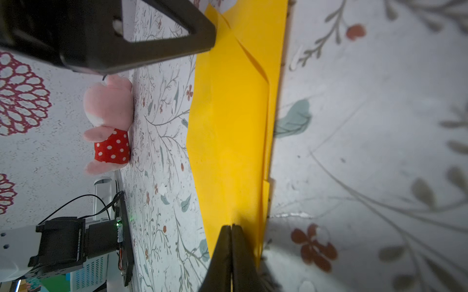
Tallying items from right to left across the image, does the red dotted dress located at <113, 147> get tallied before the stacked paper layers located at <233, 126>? No.
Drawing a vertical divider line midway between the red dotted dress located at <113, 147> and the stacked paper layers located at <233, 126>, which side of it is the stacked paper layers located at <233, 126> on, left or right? Right.
